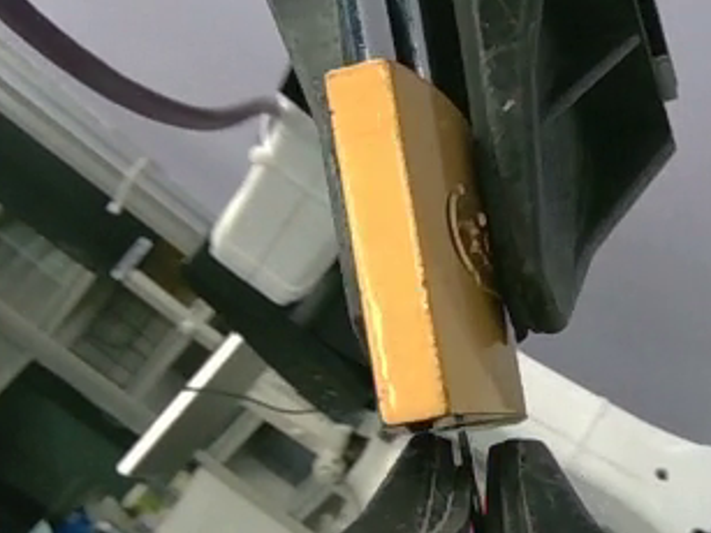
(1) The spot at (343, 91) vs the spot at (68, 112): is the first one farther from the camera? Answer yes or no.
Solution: no
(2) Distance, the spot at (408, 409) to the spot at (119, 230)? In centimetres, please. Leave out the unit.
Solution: 94.6
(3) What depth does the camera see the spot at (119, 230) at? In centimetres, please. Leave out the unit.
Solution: 103.5
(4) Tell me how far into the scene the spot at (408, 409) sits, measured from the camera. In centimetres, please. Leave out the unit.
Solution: 11.9
